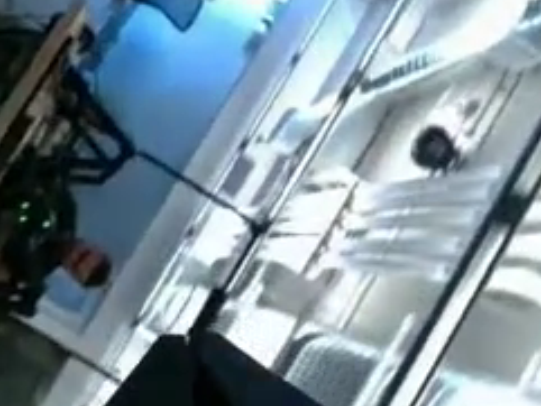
**What distance is pixel (189, 124) from the camera at (centimeters)?**
377

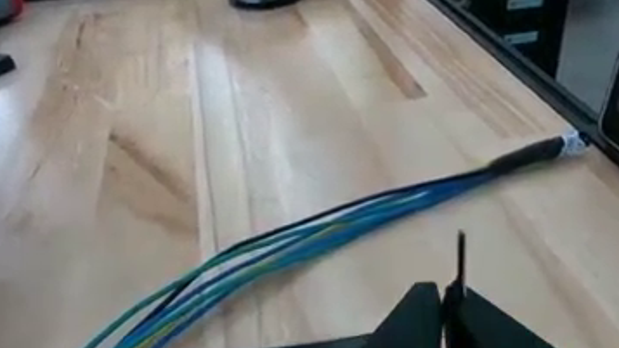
**What distance is pixel (364, 83) from the camera at (centimeters)?**
36

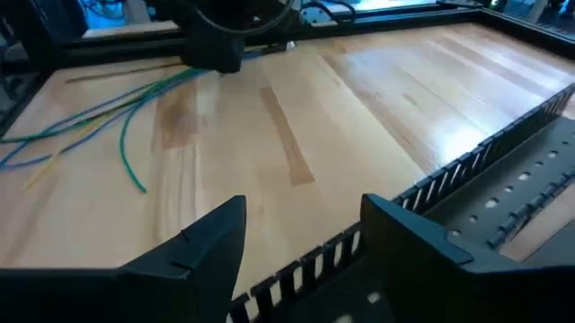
**What distance is pixel (38, 21) from the camera at (centimeters)?**
38

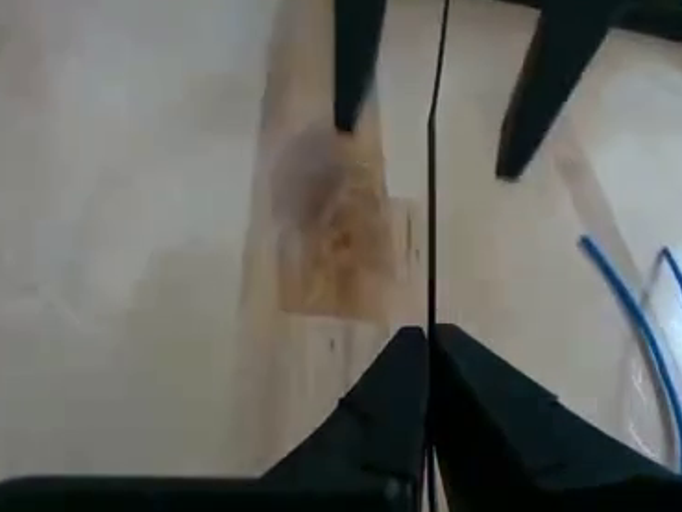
**What distance is pixel (326, 174) from the camera at (centimeters)?**
21

